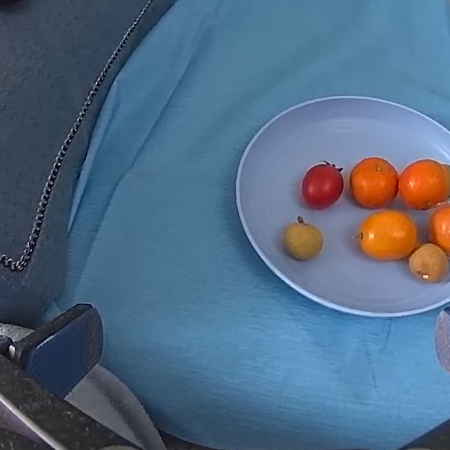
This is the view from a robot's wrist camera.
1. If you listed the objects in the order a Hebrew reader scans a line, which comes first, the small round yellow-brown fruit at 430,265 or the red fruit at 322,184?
the small round yellow-brown fruit
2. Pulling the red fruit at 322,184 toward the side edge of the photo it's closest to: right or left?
right
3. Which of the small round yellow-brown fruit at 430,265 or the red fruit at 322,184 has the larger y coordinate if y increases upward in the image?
the red fruit
